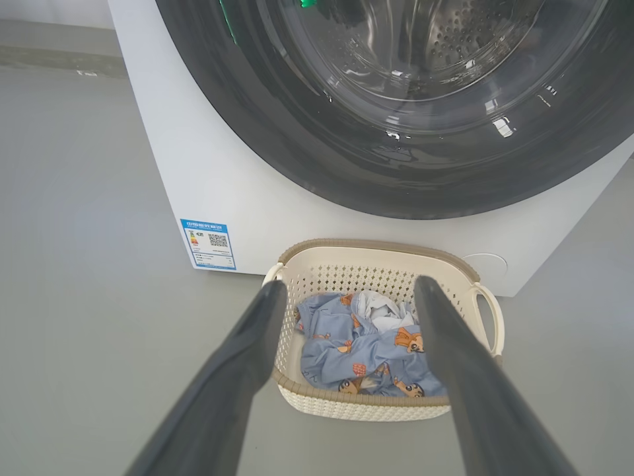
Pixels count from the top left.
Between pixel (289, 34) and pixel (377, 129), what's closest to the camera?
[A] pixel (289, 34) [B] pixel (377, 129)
A
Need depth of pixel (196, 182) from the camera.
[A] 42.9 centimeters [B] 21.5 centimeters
A
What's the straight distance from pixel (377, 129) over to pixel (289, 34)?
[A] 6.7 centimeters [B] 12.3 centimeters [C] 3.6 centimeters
B
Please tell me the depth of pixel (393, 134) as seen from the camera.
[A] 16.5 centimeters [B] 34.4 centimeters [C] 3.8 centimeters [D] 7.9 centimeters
B
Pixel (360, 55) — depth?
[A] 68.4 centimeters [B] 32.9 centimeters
B
